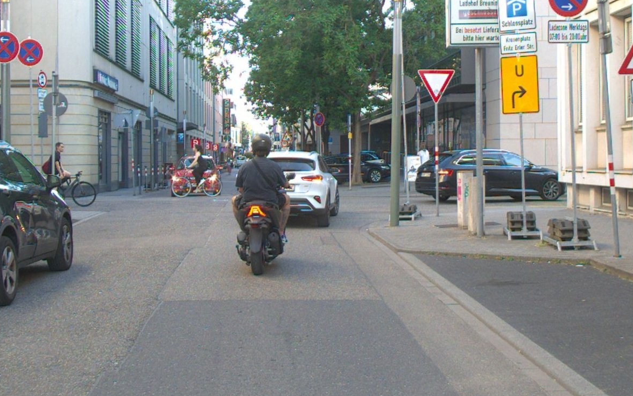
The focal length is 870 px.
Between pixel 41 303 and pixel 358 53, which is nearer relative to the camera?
pixel 41 303

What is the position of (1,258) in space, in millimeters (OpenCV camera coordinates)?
(-3133, 569, 8671)

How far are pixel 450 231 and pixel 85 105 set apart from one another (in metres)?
21.7

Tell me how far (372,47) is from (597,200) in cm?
1692

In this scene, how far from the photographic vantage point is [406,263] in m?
12.4

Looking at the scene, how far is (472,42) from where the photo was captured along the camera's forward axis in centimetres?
1404

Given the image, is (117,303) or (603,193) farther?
(603,193)

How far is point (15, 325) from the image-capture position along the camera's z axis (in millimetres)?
7902

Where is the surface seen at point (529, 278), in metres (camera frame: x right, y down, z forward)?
(2.54, 0.92, 10.45)

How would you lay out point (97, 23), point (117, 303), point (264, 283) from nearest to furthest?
point (117, 303), point (264, 283), point (97, 23)

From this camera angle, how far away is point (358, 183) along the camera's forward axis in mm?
39547

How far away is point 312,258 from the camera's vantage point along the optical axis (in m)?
12.6

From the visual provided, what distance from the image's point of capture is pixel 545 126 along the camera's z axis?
38.0 meters

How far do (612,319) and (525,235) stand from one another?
6542mm

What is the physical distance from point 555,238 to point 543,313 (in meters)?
4.74

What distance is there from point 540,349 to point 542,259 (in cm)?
514

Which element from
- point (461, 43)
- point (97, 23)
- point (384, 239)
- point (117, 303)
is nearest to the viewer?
point (117, 303)

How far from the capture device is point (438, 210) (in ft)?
73.0

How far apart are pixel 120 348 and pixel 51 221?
398 centimetres

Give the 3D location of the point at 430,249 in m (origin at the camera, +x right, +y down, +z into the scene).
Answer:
(1.72, 0.73, 13.23)

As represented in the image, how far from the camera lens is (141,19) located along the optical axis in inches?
1922

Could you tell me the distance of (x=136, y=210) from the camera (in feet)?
76.1

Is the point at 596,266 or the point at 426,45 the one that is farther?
the point at 426,45
